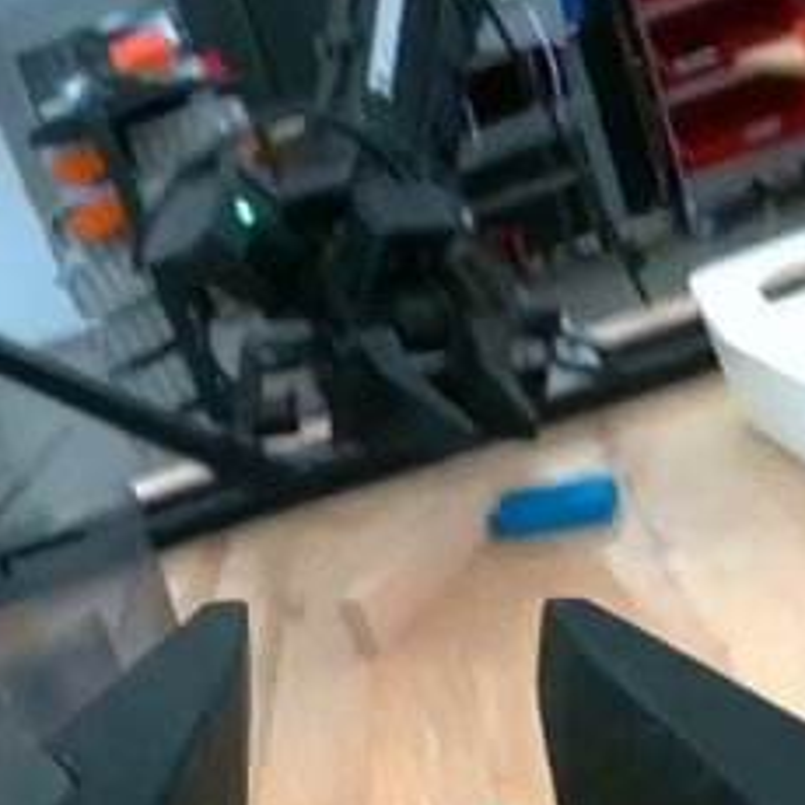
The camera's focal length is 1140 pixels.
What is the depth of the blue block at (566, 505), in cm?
58.3
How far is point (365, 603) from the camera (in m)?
0.53
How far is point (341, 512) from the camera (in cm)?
70.9
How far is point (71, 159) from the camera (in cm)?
269.6
